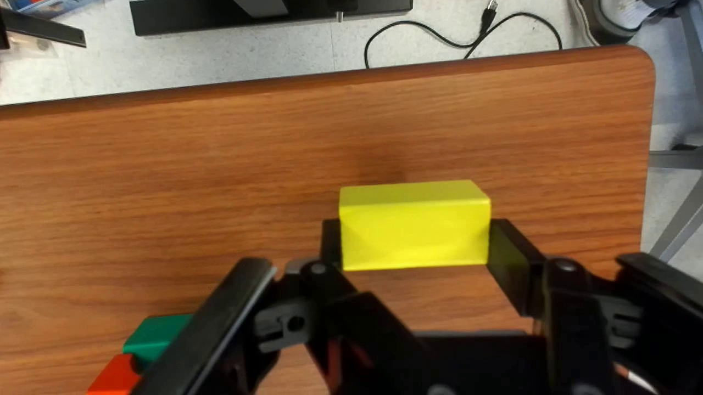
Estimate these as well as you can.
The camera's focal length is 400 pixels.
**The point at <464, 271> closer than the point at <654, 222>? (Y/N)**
Y

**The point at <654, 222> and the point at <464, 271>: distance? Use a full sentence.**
The distance separating the point at <654, 222> and the point at <464, 271> is roughly 108.0 cm.

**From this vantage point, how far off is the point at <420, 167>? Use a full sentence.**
The distance between the lens and the point at <420, 167> is 23.0 cm.

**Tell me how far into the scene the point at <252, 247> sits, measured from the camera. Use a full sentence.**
Looking through the camera, the point at <252, 247> is about 23.9 cm away.

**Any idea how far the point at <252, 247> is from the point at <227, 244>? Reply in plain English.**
Straight-line distance, the point at <252, 247> to the point at <227, 244>: 1.5 cm.

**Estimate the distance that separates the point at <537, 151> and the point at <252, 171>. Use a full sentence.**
The point at <252, 171> lies at a distance from the point at <537, 151> of about 16.3 cm.

